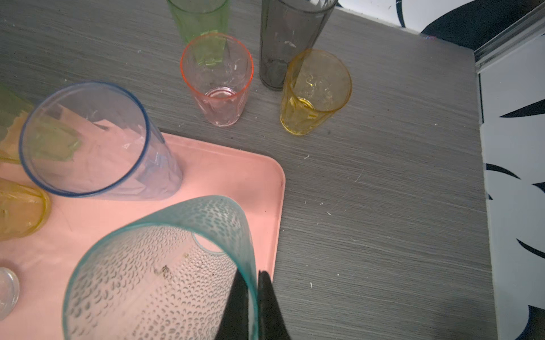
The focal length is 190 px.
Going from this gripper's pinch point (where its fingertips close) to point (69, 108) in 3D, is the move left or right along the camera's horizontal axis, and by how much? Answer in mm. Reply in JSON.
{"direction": "left", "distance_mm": 144}

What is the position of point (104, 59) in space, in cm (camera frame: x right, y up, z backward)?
(-24.7, 16.6, -30.0)

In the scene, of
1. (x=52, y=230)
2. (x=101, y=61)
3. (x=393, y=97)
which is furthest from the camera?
(x=393, y=97)

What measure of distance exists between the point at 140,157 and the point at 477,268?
48.9 centimetres

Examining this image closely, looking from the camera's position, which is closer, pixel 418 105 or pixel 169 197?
pixel 169 197

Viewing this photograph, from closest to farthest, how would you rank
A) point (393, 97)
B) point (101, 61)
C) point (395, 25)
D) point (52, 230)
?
point (52, 230)
point (101, 61)
point (393, 97)
point (395, 25)

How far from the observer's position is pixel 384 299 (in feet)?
0.902

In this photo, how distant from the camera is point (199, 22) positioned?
242 millimetres

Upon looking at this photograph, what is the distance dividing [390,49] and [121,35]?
1.631ft

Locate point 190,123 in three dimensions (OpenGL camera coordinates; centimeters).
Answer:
(-11.0, 6.9, -29.6)

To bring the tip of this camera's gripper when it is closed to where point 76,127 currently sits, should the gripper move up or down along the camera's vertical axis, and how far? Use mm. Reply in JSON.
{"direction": "up", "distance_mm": 84}

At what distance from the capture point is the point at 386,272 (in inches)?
11.17

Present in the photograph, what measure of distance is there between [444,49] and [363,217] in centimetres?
39.6

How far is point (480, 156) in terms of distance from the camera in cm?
35.2

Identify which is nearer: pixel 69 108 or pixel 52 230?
pixel 69 108

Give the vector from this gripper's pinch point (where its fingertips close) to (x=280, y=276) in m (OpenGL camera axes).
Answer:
(0.027, -0.087, -0.170)

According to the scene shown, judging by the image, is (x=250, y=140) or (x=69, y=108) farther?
(x=250, y=140)

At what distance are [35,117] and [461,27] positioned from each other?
69.3cm

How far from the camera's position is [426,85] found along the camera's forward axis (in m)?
0.374

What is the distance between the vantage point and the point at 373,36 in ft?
1.261

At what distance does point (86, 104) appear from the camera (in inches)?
5.89

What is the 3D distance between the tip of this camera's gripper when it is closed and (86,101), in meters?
0.178

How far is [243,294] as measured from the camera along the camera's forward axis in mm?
70

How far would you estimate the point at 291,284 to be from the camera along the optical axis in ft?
0.866

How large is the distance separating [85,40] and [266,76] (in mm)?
295

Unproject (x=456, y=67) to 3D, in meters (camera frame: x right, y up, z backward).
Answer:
(0.405, 0.203, -0.394)

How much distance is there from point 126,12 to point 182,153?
261mm
